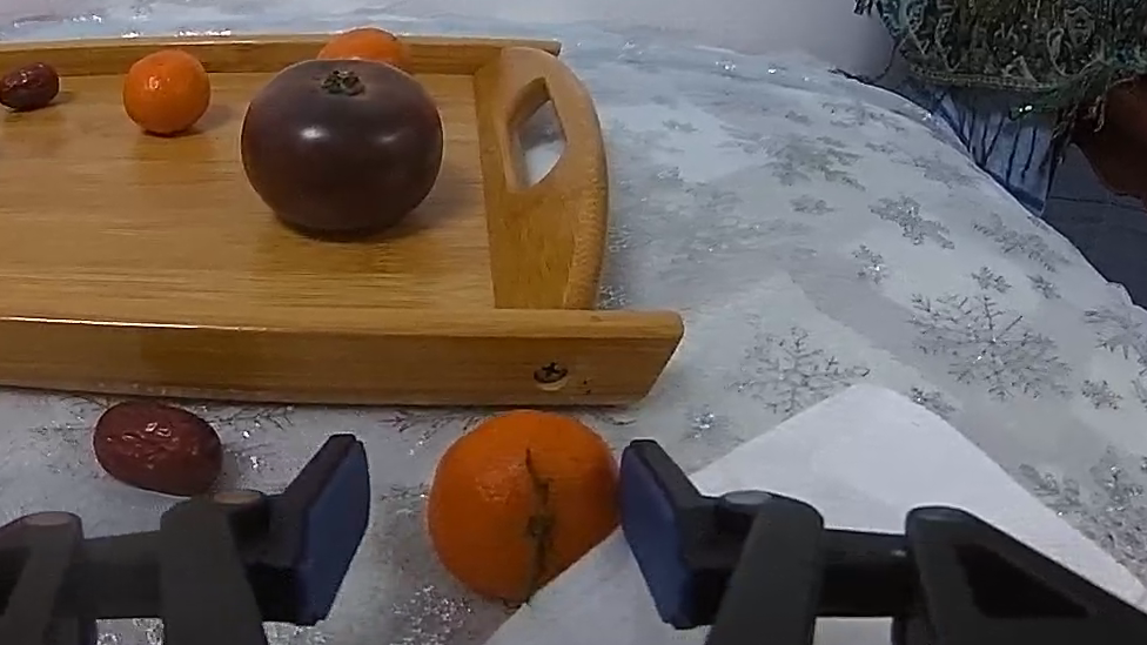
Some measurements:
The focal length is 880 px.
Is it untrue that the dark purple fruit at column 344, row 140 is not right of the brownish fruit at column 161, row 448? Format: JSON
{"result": "yes"}
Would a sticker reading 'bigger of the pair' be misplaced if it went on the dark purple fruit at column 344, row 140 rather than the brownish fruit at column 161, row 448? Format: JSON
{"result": "no"}
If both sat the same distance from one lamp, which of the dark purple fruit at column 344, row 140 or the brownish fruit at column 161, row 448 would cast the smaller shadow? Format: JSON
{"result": "the brownish fruit"}
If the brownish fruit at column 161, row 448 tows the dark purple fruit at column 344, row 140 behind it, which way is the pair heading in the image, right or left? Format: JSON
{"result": "left"}
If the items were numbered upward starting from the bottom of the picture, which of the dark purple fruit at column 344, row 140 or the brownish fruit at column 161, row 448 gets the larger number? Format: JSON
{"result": "the dark purple fruit"}
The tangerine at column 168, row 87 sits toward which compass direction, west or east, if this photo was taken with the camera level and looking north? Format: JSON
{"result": "west"}
